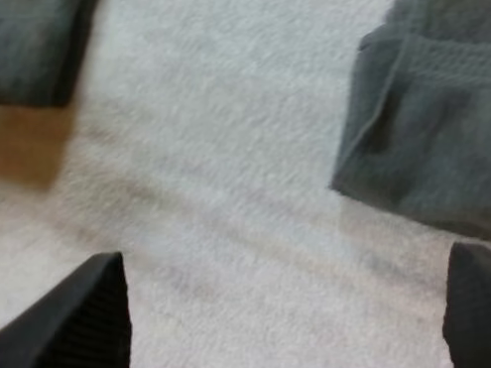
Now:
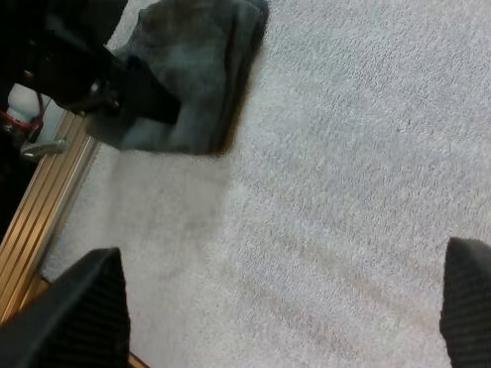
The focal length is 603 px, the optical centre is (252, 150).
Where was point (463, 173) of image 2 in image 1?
[310, 107]
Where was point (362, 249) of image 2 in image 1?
[219, 193]
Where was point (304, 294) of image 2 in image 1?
[164, 245]
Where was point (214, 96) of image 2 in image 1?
[55, 47]
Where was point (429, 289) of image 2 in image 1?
[283, 223]
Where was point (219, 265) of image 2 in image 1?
[76, 227]
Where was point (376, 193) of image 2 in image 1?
[230, 136]
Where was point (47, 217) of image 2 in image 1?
out of view
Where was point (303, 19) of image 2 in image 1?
out of view
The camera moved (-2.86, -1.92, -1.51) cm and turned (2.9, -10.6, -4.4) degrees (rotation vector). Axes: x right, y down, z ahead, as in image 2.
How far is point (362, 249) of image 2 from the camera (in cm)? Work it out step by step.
Same point in image 1: (219, 193)
Lens distortion: small
With the camera's turn undone = (219, 193) rotated by (-2.9, 10.6, 4.4) degrees = (327, 226)
Disparity in x = 327 - 362 = -35 px
Pixels from centre = 327 - 252 = 75 px
Depth = (focal length * move right - pixels from centre * move ahead) / disparity = (603 * (-2.86) - 75 * (-1.51)) / (-35) = (-1724.58 - (-113.25)) / (-35) = -1611.33 / (-35) = 46.0 cm
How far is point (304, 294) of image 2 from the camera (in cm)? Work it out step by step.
Same point in image 1: (164, 245)
Lens distortion: small
With the camera's turn undone = (164, 245) rotated by (-2.9, 10.6, 4.4) degrees = (268, 273)
Disparity in x = 268 - 304 = -36 px
Pixels from centre = 268 - 252 = 16 px
Depth = (focal length * move right - pixels from centre * move ahead) / disparity = (603 * (-2.86) - 16 * (-1.51)) / (-36) = (-1724.58 - (-24.16)) / (-36) = -1700.42 / (-36) = 47.2 cm
